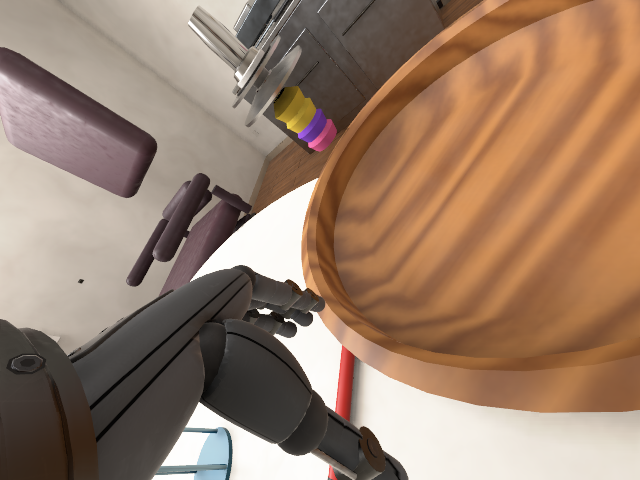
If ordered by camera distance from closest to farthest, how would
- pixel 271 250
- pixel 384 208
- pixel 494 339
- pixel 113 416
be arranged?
pixel 113 416, pixel 494 339, pixel 384 208, pixel 271 250

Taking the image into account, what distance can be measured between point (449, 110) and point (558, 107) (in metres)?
0.117

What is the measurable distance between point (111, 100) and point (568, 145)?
345.1 centimetres

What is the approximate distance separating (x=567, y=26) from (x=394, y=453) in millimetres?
410

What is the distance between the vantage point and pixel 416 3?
1.526m

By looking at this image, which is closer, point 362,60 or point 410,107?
point 410,107

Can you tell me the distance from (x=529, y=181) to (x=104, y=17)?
3.840 meters

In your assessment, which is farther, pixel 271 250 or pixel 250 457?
pixel 271 250

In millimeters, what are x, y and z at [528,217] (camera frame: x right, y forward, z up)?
(169, 206, 18)

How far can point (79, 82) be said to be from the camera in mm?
2349

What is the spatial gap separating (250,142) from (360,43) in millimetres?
2164

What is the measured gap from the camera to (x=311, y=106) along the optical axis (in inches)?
32.09

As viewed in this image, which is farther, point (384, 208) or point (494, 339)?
point (384, 208)

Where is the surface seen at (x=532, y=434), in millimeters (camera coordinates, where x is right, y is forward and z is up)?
(137, 164, -125)

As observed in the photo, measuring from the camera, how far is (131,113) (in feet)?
8.484

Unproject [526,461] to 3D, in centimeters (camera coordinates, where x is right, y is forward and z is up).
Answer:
(13.0, 16.1, -14.0)

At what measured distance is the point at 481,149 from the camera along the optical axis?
269 millimetres

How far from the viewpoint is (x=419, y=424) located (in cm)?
21.2

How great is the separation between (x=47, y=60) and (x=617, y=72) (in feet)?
11.856

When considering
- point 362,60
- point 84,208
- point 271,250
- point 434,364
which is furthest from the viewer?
point 84,208

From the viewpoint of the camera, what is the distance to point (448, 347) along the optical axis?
0.598 ft

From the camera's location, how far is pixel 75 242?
6.636 ft

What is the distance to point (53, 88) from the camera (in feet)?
3.710
